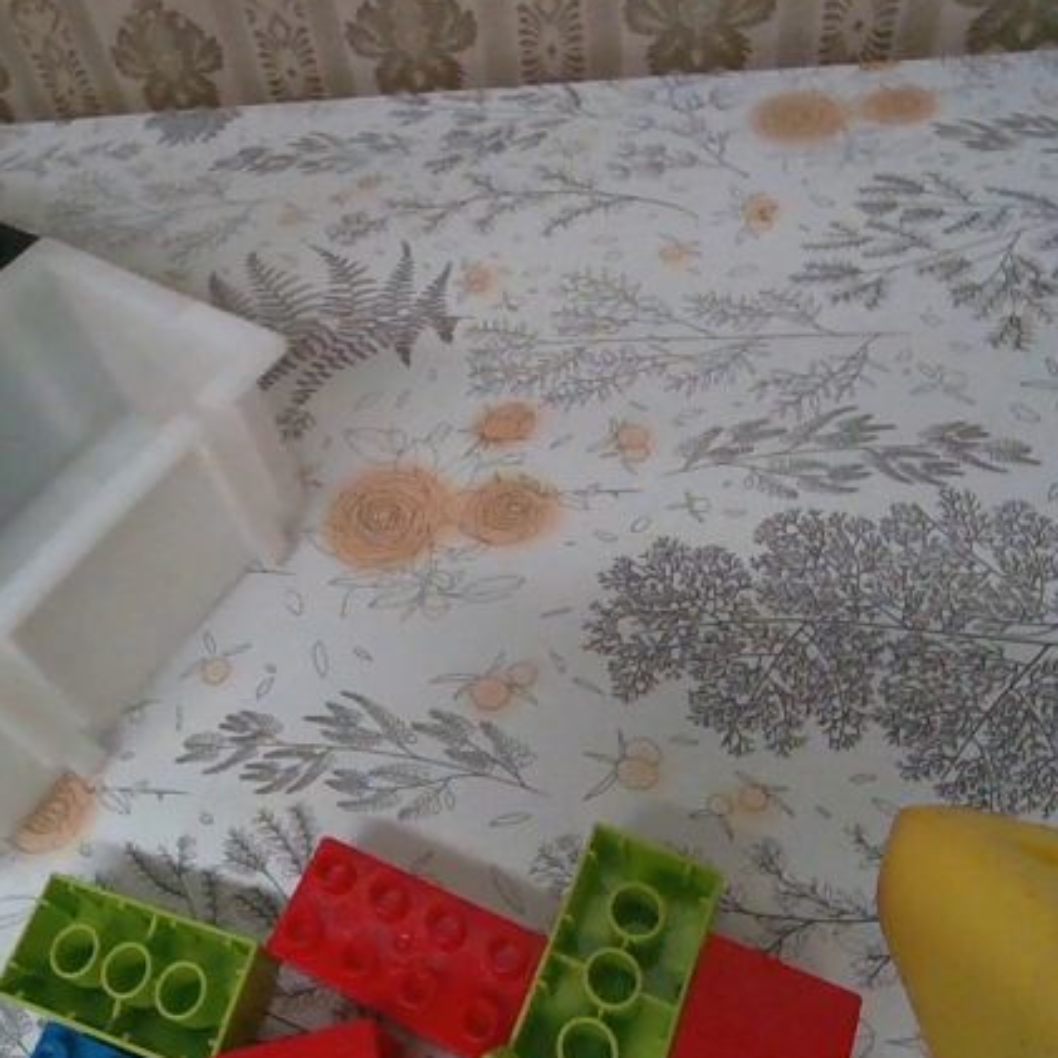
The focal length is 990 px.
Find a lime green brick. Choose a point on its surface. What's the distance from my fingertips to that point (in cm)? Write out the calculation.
Where the fingertips would meet: at (396, 865), depth ~ 9.3 cm
Lime green brick: at (162, 983), depth ~ 23.6 cm
Ahead = object depth - fingertip depth = 23.6 - 9.3 = 14.3 cm
Right of the fingertips ~ -5.5 cm
Down from the fingertips ~ 8.4 cm
Straight-line distance = sqrt(ahead**2 + right**2 + down**2) = sqrt(14.3**2 + (-5.5)**2 + 8.4**2) = 17.5 cm
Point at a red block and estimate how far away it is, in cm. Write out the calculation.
Location: (418, 956)
Opposite edges: (292, 898), (522, 1006)
Apparent size = sqrt((522 - 292)**2 + (1006 - 898)**2) = 254 px
True size ~ 6.1 cm
Distance from the camera = focal length * true size / apparent size = 990 * 6.1 / 254 = 23.8 cm
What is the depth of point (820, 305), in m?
0.359
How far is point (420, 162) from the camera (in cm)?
46.9
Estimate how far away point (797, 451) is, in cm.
32.2
